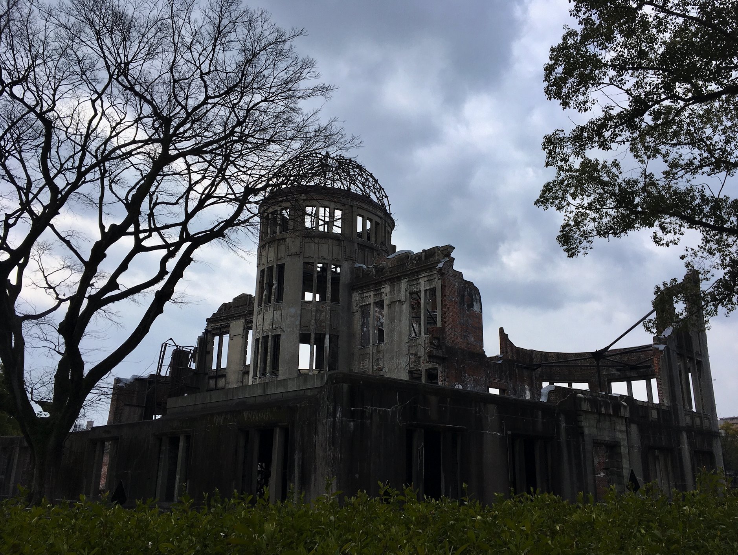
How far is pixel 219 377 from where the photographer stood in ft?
123

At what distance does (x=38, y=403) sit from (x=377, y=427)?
11463 millimetres

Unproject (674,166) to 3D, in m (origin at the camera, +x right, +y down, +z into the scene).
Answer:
(7.39, -2.69, 14.80)

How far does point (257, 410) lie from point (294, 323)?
55.4ft

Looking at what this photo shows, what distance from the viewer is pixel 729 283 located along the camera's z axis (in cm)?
1477

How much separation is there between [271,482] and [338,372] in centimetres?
291

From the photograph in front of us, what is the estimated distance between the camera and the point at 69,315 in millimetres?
15133

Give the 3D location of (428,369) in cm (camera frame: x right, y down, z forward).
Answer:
(266, 408, 2725)

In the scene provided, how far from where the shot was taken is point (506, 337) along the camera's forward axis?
33.1 metres

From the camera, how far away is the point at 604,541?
4.47 meters

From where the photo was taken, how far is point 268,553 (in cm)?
367

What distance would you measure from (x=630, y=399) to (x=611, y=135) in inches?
450

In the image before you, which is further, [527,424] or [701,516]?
[527,424]

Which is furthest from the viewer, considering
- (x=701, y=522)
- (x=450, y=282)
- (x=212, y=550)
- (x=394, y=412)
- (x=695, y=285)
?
(x=450, y=282)

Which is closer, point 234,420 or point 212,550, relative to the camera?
point 212,550

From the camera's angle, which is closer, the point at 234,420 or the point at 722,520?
the point at 722,520

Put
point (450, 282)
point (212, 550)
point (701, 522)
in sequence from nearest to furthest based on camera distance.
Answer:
1. point (212, 550)
2. point (701, 522)
3. point (450, 282)

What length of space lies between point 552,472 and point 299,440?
7.89 m

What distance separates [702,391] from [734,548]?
2888 centimetres

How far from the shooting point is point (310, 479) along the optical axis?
12.5 meters

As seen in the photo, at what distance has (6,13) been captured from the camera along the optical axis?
14523mm

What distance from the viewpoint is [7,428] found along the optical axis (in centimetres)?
4094

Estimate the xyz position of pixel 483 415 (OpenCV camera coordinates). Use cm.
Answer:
(284, 342, 1523)
